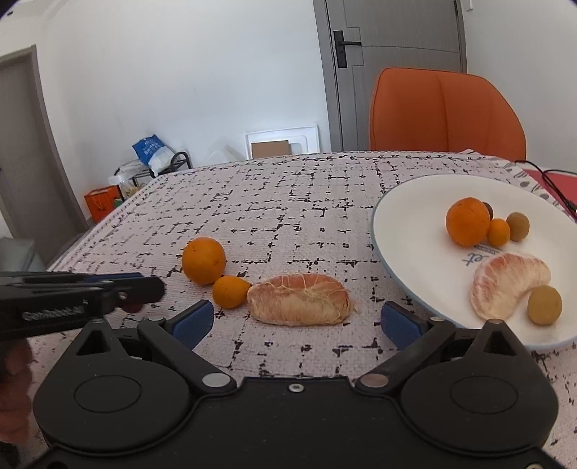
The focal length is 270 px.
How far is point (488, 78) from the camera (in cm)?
94.6
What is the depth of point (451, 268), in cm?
18.2
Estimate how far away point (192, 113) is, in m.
1.60
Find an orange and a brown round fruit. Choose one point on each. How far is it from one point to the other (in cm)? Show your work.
Orange: pixel (203, 254), depth ≈ 20.0 cm
Brown round fruit: pixel (518, 222), depth ≈ 18.1 cm
Gap in the image plane ≈ 27.3 cm
Depth gap = 20.0 − 18.1 = 1.9 cm
Distance = √(gap in the image plane² + depth gap²) = √(27.3² + 1.9²) = 27.4 cm
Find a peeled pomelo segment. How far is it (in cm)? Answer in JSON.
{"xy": [503, 277], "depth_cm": 14.2}
